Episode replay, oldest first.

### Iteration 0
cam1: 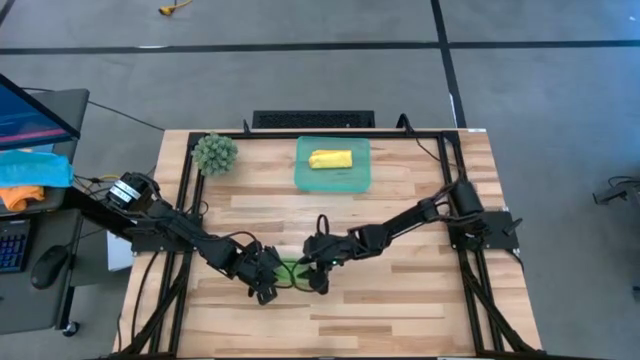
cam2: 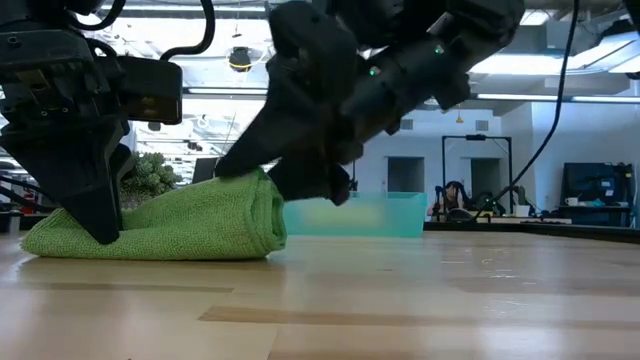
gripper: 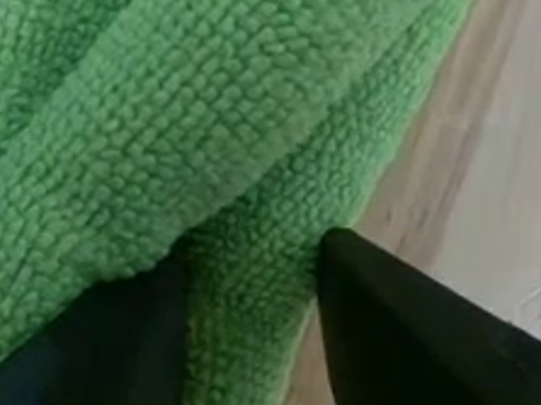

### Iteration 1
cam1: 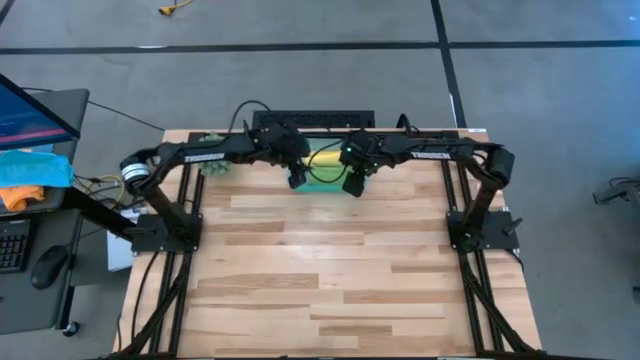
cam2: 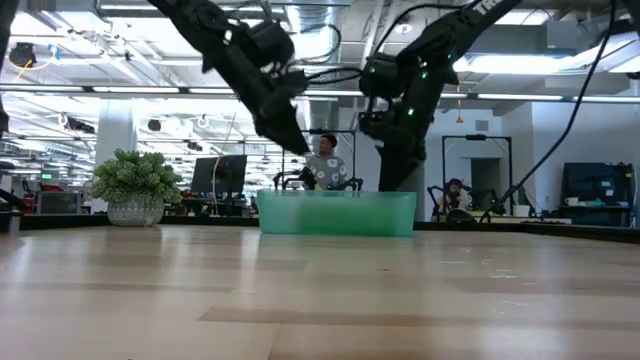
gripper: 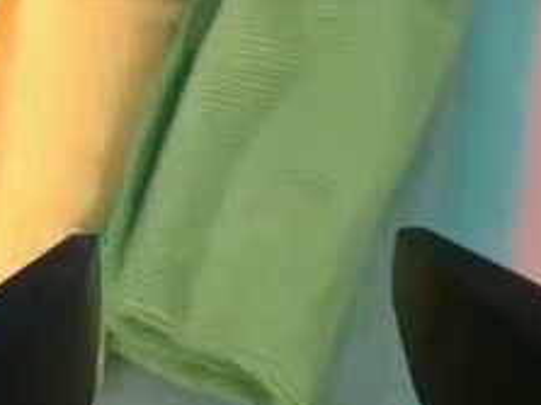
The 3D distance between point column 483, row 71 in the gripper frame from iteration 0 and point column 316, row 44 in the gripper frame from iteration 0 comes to 4.7cm.
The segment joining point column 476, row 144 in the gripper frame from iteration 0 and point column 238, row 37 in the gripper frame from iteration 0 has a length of 5.5cm.
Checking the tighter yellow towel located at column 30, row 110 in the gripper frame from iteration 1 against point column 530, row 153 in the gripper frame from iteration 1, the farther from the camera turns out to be point column 530, row 153 in the gripper frame from iteration 1.
